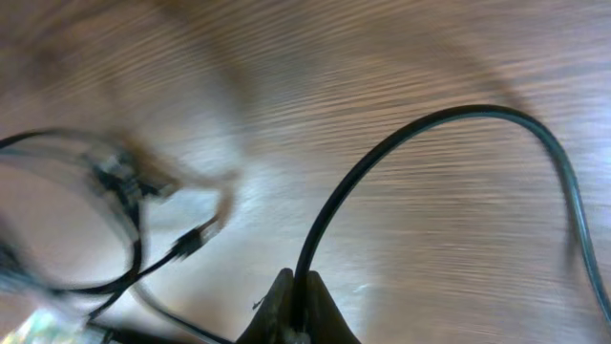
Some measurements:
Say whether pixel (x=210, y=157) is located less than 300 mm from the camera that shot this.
Yes

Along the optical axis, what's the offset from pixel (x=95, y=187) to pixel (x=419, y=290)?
-84 mm

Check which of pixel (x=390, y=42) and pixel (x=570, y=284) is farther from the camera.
Pixel (x=570, y=284)

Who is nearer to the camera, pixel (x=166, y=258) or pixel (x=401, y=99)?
Pixel (x=401, y=99)

